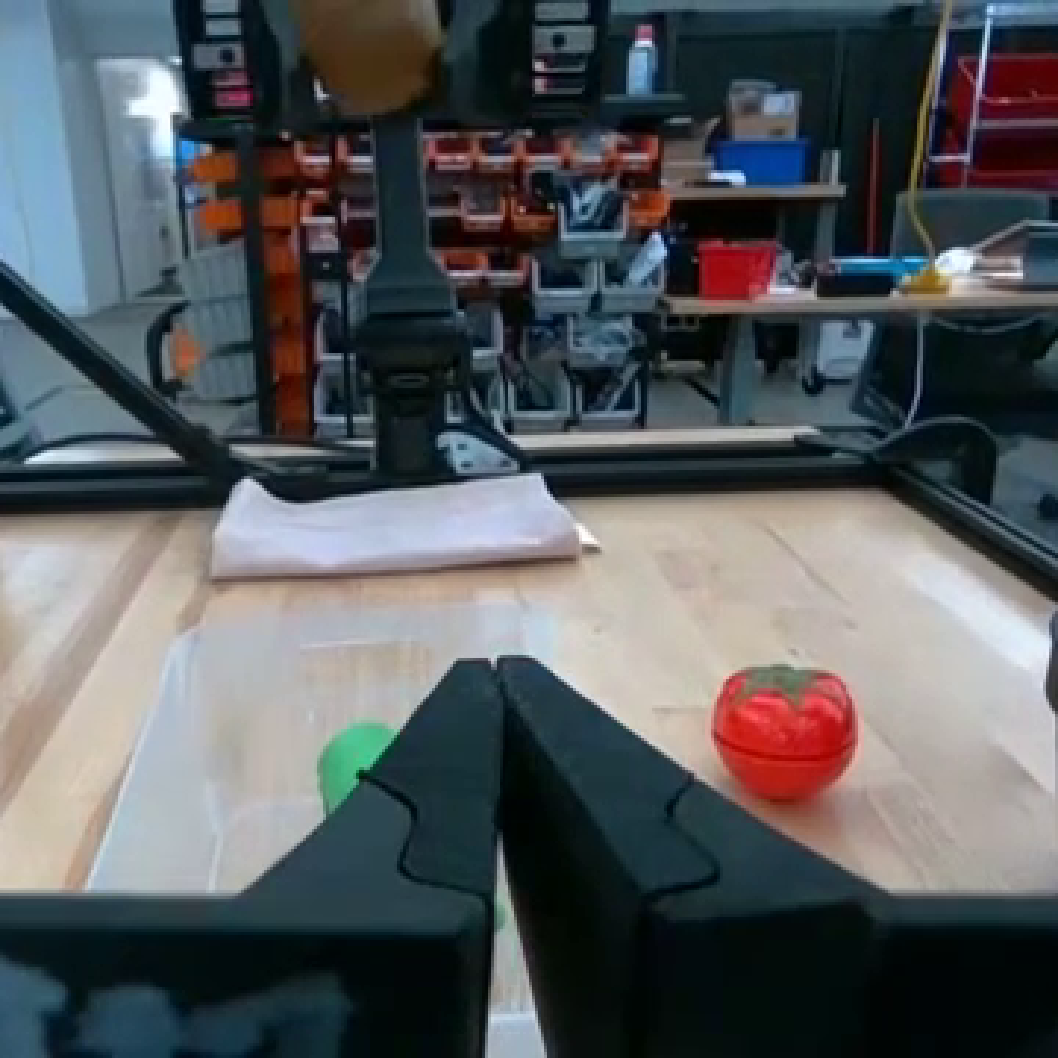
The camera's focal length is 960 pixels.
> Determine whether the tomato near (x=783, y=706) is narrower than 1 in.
no
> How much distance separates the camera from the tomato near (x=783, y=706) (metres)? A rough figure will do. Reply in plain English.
From the lens, the tomato near (x=783, y=706) is about 0.36 m away.
